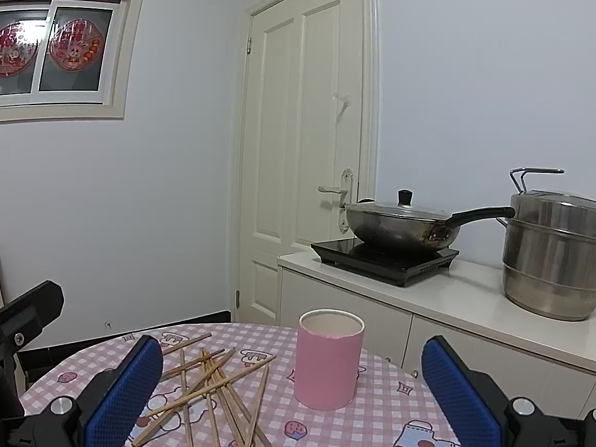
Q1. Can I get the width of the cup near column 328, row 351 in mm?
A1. 76

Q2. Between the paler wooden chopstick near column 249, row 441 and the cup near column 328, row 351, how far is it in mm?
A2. 134

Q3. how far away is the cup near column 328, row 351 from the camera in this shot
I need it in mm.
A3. 350

